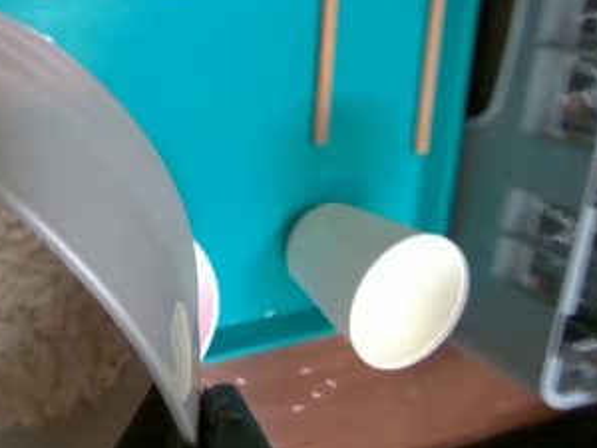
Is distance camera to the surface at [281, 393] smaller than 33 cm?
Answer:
no
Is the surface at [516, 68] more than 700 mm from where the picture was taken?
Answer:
no
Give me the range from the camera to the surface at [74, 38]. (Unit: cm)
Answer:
Close to 29.7 cm.
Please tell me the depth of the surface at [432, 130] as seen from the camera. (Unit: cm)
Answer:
About 43.3 cm.
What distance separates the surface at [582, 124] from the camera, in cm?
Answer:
Estimated at 38.1 cm.
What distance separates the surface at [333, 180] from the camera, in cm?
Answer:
About 41.0 cm.
